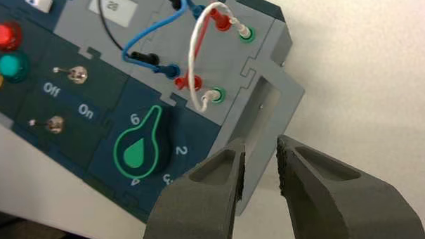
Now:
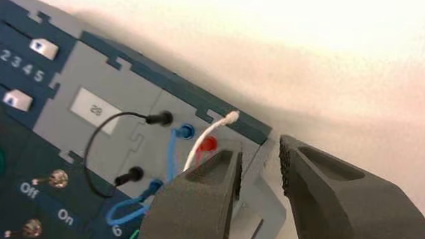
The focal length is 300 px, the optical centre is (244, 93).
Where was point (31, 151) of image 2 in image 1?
[52, 52]
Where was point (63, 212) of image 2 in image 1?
[83, 107]
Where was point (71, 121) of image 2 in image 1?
[89, 19]
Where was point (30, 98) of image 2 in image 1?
[50, 0]
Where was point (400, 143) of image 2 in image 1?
[423, 37]
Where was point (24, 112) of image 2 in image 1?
[45, 14]
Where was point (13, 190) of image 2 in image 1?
[37, 91]
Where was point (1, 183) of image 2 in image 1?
[25, 86]
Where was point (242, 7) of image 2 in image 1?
out of view
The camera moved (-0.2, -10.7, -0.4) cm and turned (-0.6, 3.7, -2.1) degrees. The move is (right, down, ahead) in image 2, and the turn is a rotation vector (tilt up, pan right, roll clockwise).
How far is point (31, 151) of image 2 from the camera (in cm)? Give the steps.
Same point in image 1: (52, 52)
Lens distortion: small
Without the rotation = (52, 52) rotated by (0.6, -3.7, 2.1) degrees = (25, 39)
Disparity in y = 39 - 151 = -112 px
Pixels from centre = 39 - 93 = -54 px
Depth = (focal length × move down - pixels from centre × move ahead) / disparity = (300 × (-10.7) - (-54) × (-0.4)) / (-112) = (-3210 - 21.6) / (-112) = -3231.6 / (-112) = 28.9 cm
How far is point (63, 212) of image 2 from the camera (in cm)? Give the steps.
Same point in image 1: (83, 107)
Lens distortion: small
Without the rotation = (83, 107) rotated by (0.6, -3.7, 2.1) degrees = (57, 98)
Disparity in y = 98 - 212 = -114 px
Pixels from centre = 98 - 93 = 5 px
Depth = (focal length × move down - pixels from centre × move ahead) / disparity = (300 × (-10.7) - 5 × (-0.4)) / (-114) = (-3210 - (-2)) / (-114) = -3208 / (-114) = 28.1 cm
